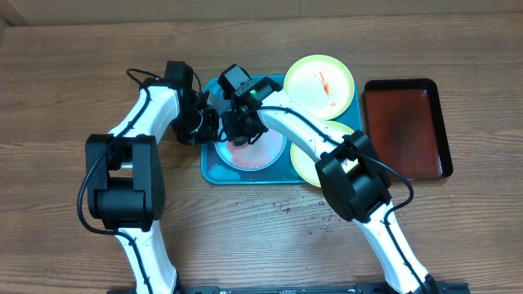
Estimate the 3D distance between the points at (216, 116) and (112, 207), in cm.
38.9
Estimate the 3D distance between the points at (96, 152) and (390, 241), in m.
0.475
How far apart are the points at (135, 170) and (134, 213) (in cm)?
6.2
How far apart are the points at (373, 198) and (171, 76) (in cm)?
46.6
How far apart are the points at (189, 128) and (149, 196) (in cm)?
32.1
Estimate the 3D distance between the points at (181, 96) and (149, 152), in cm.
22.5
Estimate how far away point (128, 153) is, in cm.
54.2
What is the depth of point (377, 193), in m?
0.584
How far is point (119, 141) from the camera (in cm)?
53.1
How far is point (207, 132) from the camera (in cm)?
83.9
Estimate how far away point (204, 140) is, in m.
0.861
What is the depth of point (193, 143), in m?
0.870
